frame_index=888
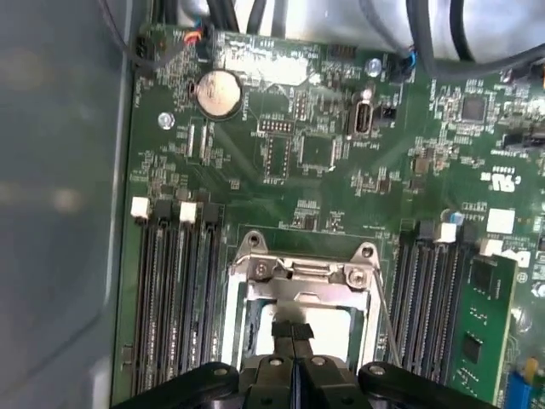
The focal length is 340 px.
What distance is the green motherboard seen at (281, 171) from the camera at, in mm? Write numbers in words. one hundred sixty-four millimetres
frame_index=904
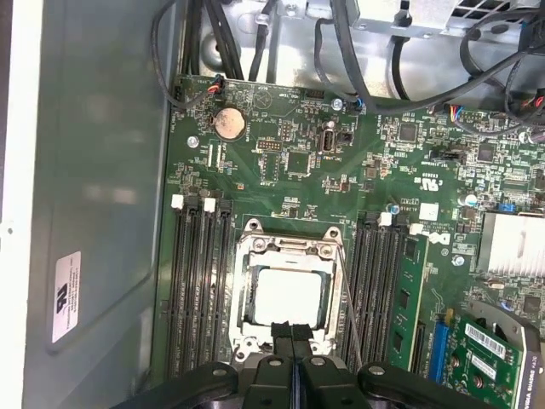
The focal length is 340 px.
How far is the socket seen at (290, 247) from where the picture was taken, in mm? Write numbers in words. two hundred thirty-three millimetres
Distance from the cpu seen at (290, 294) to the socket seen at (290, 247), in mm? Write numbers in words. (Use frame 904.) thirty-two millimetres
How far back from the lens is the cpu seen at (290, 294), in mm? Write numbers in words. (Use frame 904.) two hundred thirty-three millimetres
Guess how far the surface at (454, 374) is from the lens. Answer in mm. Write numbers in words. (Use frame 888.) one hundred sixty-six millimetres
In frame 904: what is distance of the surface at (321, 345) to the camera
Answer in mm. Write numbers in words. two hundred forty-one millimetres
